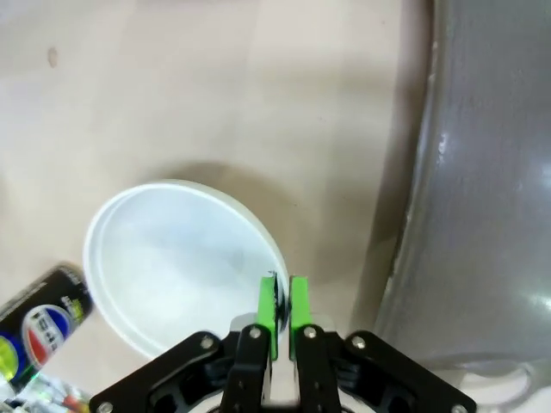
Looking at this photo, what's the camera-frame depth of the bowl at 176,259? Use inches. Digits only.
6.6
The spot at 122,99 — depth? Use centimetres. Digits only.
16.6
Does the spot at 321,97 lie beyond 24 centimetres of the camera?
No
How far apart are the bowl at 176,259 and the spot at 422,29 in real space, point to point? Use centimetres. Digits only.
18.6
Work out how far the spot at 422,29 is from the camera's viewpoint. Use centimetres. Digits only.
13.4
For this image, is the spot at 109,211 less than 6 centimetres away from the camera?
No
